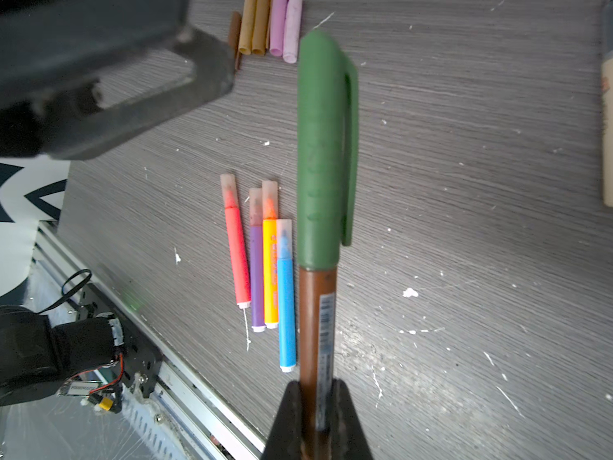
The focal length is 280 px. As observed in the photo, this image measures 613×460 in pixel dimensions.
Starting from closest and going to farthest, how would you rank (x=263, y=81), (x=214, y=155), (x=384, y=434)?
(x=384, y=434)
(x=263, y=81)
(x=214, y=155)

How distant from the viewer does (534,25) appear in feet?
0.597

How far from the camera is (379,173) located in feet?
0.753

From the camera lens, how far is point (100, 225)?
17.55 inches

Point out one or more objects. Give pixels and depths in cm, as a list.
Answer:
- brown pen (316, 320): 8.0 cm

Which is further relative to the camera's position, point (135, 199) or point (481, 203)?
point (135, 199)

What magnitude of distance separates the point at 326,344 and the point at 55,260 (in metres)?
0.629

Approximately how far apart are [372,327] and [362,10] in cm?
25.5

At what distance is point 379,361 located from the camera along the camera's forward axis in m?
0.223

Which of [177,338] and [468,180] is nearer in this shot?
[468,180]

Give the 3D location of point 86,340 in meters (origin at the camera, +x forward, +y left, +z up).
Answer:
(0.358, 0.277, -0.131)

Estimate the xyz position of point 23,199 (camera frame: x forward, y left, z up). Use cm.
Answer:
(52.5, 51.3, 5.3)

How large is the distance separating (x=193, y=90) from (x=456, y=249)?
0.189 metres

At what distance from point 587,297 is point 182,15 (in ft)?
0.781

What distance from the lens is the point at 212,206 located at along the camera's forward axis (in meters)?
0.325

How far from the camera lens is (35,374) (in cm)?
30.3

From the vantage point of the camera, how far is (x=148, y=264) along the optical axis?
381 mm

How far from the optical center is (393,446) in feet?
0.705
